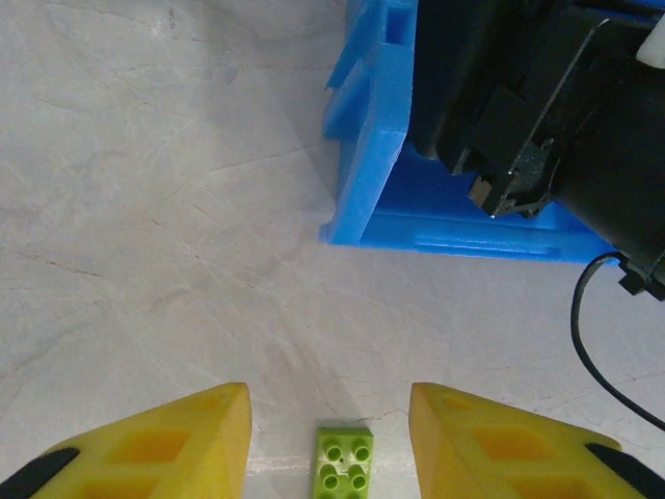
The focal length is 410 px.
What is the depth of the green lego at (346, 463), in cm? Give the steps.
True size ≈ 3.1 cm
Endpoints: (316, 461), (370, 466)
Size in the image = √((370 − 316)² + (466 − 461)²) = 54 px
Depth = focal length × true size / size in the image = 410 × 3.1 / 54 = 23.5 cm
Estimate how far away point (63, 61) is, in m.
0.20
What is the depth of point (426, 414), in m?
0.08
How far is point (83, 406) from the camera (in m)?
0.21
